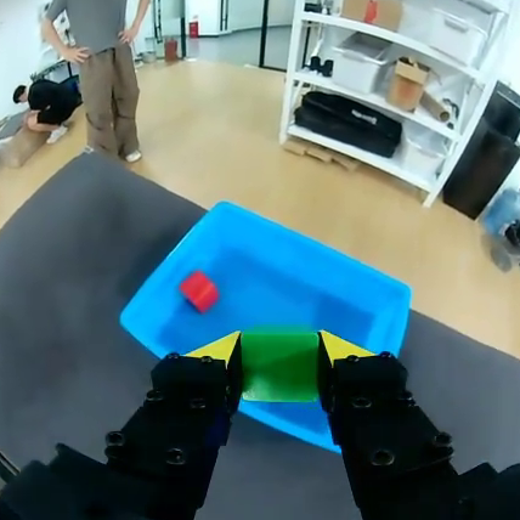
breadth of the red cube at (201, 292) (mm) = 40
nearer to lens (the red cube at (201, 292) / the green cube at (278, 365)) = green cube
